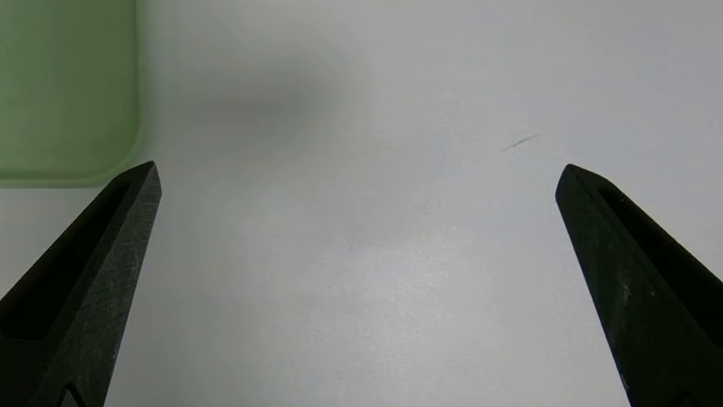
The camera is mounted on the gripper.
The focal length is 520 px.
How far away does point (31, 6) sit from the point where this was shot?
Roughly 9.7 in from the viewpoint.
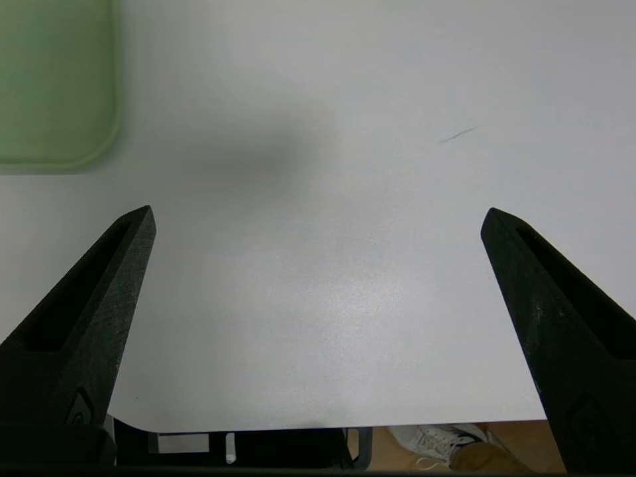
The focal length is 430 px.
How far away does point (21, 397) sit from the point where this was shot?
Roughly 2.4 in from the viewpoint.
